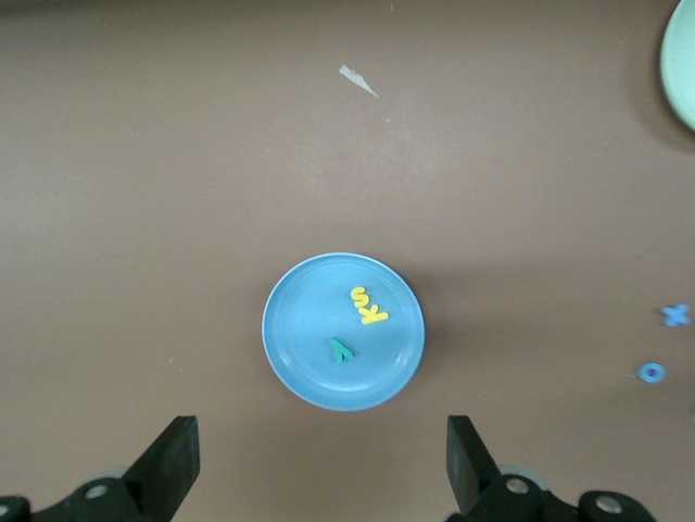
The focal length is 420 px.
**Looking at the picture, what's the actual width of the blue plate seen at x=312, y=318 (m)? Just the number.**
0.196

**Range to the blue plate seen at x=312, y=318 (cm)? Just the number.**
52.2

